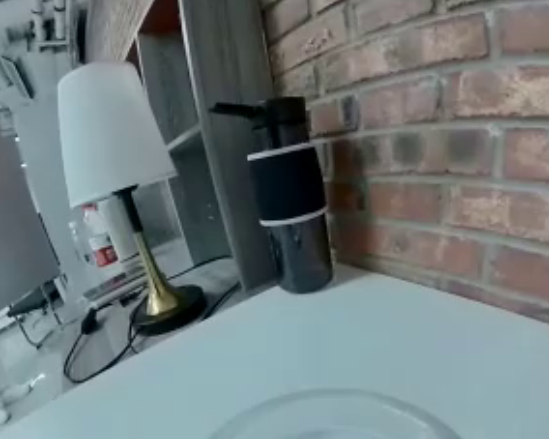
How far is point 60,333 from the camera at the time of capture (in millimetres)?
526

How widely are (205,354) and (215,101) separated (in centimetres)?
36.3

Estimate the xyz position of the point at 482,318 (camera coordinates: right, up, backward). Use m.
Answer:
(0.220, -0.093, -0.248)

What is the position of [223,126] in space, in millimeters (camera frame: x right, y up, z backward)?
(-79, 143, -474)

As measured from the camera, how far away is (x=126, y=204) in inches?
17.12

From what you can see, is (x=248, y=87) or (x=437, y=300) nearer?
(x=437, y=300)

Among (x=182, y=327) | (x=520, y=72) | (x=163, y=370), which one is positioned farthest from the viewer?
(x=182, y=327)

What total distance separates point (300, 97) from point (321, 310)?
0.262m

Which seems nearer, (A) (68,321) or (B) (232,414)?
(B) (232,414)

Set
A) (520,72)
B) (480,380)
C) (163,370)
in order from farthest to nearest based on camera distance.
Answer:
(163,370)
(520,72)
(480,380)

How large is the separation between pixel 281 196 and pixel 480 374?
11.44 inches

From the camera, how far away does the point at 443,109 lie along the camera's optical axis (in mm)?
287

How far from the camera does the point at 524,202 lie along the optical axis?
0.744 feet

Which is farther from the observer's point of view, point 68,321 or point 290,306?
point 68,321

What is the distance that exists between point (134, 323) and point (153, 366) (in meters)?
0.151

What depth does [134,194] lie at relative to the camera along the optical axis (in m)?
1.168

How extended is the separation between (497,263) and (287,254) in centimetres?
25.7

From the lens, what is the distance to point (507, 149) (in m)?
0.236

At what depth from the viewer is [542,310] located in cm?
21.4

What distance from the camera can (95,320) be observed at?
519 mm

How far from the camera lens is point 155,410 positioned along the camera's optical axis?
0.230m

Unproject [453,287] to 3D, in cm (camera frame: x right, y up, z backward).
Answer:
(21.6, -7.2, -30.8)

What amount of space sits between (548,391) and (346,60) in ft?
1.410
